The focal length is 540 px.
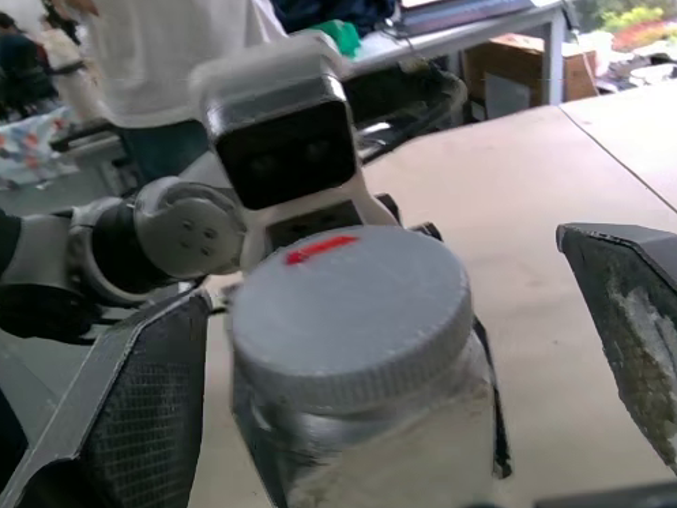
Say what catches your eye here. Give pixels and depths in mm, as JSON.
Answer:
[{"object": "lid", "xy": [350, 313], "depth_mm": 90}]

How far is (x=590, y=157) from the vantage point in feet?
1.684

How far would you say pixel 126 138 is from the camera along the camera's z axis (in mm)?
1069

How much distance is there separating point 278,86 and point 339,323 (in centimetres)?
8.2

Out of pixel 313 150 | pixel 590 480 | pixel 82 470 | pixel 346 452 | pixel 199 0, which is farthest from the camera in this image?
pixel 199 0

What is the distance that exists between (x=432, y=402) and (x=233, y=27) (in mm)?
1021

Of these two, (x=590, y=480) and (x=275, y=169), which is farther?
(x=590, y=480)

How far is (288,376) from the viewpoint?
0.083 meters

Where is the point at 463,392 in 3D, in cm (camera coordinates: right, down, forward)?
(2.0, 2.2, 8.7)

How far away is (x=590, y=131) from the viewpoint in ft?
1.831

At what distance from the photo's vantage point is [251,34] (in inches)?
39.67

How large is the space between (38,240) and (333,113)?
225mm

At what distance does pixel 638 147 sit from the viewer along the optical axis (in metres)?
0.505

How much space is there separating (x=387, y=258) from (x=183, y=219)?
0.194 metres

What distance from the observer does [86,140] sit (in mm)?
1243

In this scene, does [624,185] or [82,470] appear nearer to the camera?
[82,470]

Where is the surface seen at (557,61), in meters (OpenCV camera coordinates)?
(0.546, -0.480, 1.335)

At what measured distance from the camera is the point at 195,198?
26.6cm
